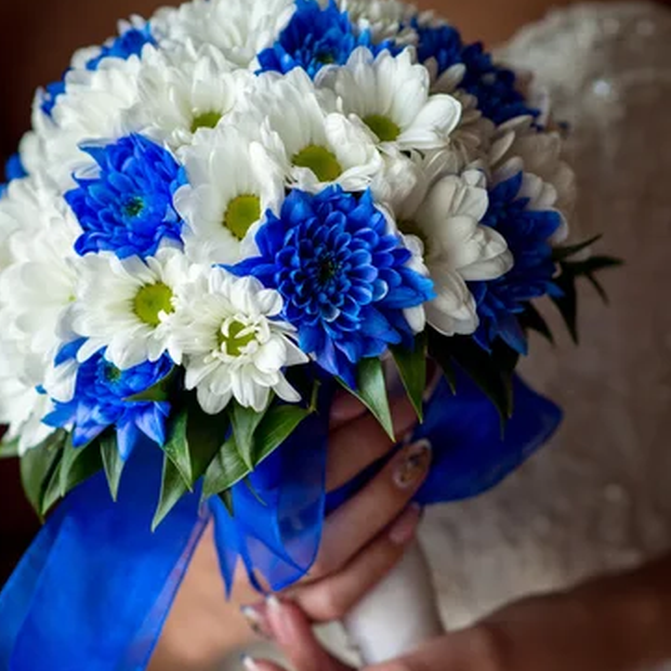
### Which has more distance from the camera: the bouquet stem wrap at (402, 629) or the blue chrysanthemum at (339, 276)?
The bouquet stem wrap.

### Would you mind estimating how wide the blue chrysanthemum at (339, 276) is?
61 mm.

